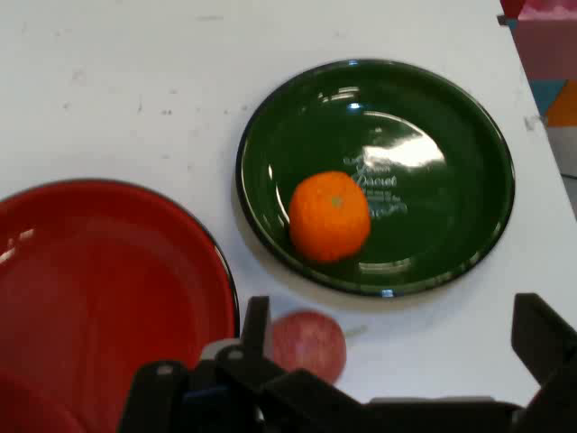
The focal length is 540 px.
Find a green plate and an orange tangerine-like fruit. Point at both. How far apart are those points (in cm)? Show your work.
Green plate: pixel (427, 155), depth ≈ 48.2 cm
Orange tangerine-like fruit: pixel (329, 216), depth ≈ 40.2 cm
Difference in the image plane ≈ 10.7 cm
Depth difference = 48.2 - 40.2 = 8.0 cm
Straight-line distance = sqrt(difference in the image plane^2 + depth difference^2) = sqrt(10.7^2 + 8.0^2) = 13.4 cm
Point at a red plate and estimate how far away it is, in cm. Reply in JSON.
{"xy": [117, 284], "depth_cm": 42.3}
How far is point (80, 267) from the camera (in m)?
0.429
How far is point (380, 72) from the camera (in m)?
0.498
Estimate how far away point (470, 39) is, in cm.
55.1
